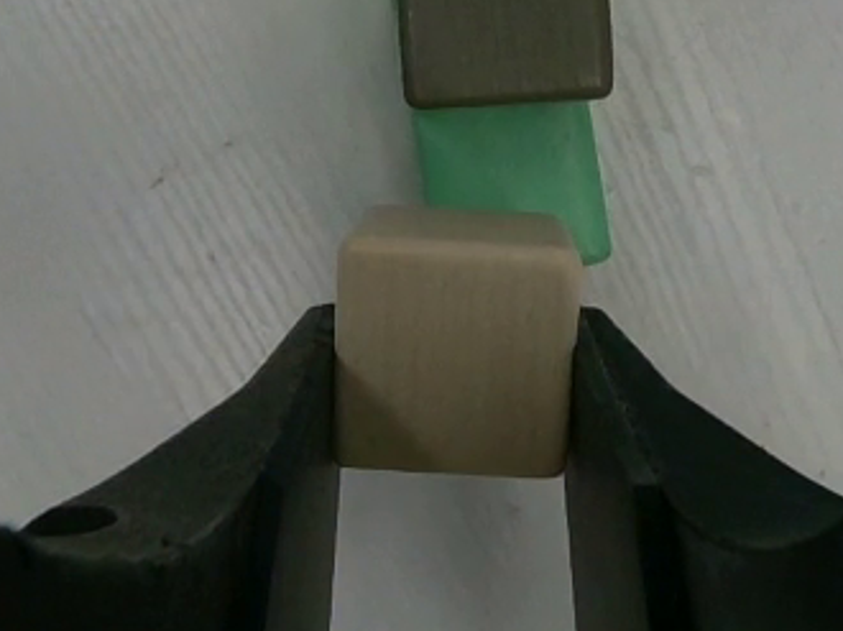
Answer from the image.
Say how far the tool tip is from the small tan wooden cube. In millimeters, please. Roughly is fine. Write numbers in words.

twenty-six millimetres

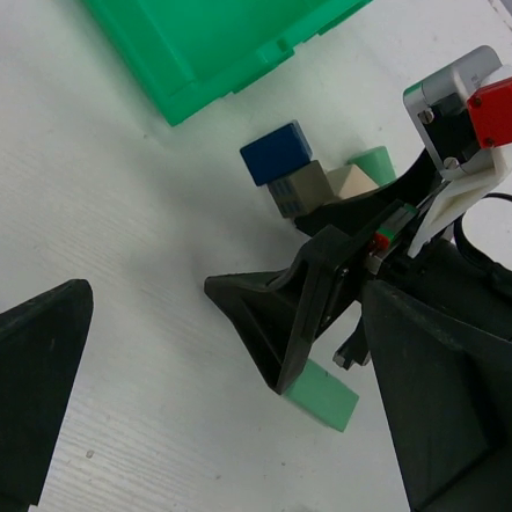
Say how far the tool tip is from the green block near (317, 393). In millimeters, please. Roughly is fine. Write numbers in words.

one hundred ninety-four millimetres

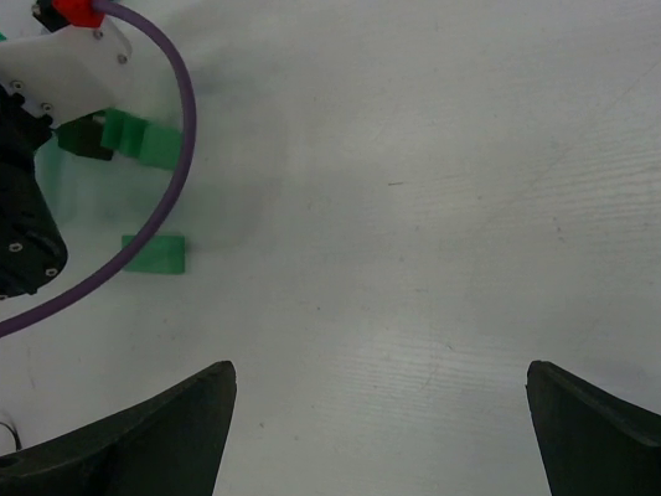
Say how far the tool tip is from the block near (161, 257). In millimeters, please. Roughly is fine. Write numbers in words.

two hundred seventy-nine millimetres

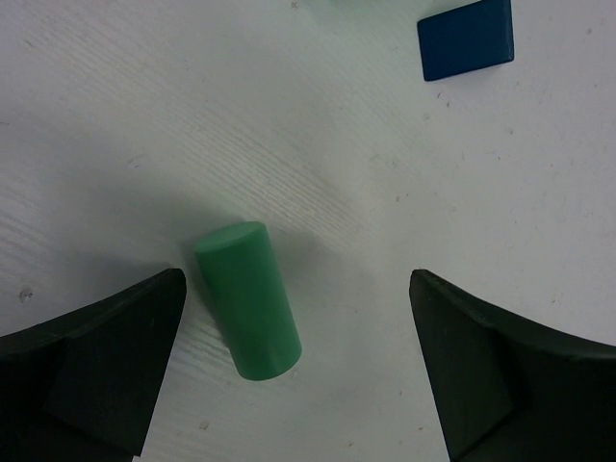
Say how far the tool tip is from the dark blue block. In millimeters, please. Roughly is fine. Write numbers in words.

one hundred forty-six millimetres

